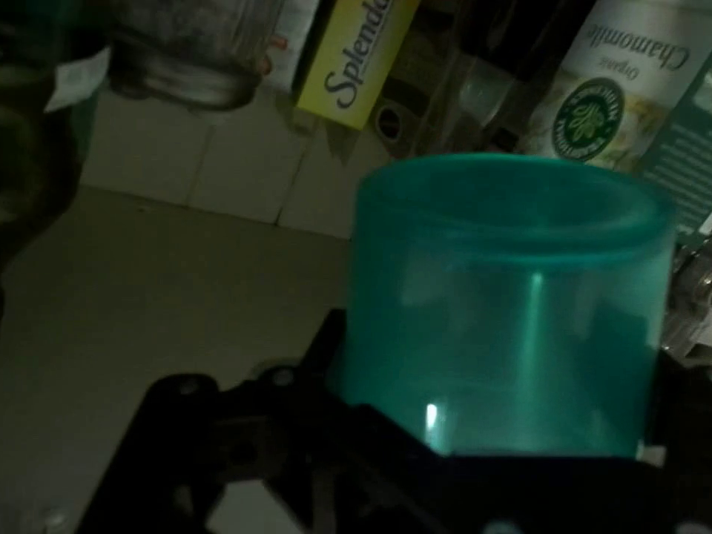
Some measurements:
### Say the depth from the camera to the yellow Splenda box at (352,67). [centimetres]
32.6

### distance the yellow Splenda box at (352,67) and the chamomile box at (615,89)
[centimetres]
15.1

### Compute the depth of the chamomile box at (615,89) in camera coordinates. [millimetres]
240

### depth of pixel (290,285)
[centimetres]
42.7

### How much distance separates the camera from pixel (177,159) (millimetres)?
418

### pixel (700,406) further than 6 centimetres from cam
Yes.

